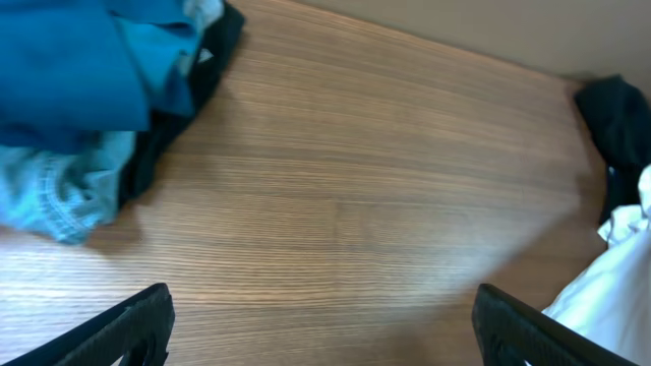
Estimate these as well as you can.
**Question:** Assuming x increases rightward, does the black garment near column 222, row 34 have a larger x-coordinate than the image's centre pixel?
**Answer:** no

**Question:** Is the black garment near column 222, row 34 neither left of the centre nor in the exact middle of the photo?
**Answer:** no

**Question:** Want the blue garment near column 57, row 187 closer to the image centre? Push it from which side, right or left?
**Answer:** left

